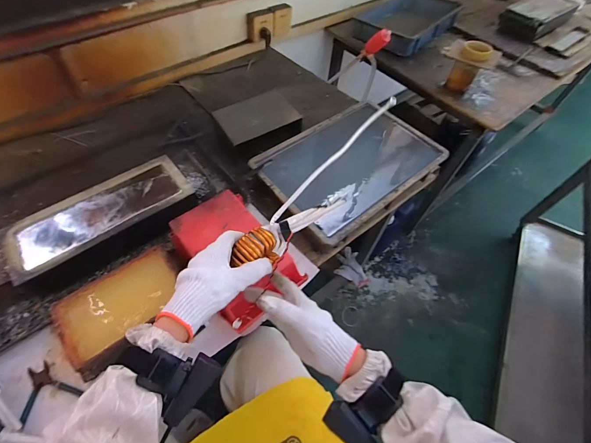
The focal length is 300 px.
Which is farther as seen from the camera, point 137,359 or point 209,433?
point 209,433

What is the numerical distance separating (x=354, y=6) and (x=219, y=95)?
82.0cm

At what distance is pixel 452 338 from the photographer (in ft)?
4.537

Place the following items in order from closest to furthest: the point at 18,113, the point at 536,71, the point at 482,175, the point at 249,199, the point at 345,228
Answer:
1. the point at 345,228
2. the point at 249,199
3. the point at 18,113
4. the point at 536,71
5. the point at 482,175

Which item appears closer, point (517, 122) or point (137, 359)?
point (137, 359)

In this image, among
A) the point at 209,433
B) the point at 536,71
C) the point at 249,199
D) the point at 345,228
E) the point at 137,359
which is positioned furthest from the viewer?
the point at 536,71

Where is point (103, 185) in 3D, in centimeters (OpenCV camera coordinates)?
(-41.6, -7.9, 64.1)

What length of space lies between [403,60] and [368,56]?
151mm

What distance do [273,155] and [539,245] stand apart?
1514 millimetres

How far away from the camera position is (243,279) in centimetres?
37.4

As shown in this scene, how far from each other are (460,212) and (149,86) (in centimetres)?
193.5

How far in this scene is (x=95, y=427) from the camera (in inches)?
9.99

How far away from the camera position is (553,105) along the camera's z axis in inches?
86.22

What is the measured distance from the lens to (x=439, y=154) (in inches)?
30.36

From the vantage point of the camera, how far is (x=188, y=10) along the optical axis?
3.008 feet

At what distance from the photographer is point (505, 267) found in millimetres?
1714

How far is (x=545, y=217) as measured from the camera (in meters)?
1.634

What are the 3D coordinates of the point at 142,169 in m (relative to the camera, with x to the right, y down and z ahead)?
(-0.343, -0.117, 0.665)

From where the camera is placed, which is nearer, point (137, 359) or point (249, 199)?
point (137, 359)

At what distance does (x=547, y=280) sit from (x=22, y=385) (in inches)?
72.23

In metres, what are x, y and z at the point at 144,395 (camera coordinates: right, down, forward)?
(-0.140, 0.161, 0.281)

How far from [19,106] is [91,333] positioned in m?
0.712

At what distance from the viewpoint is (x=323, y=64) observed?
1416mm
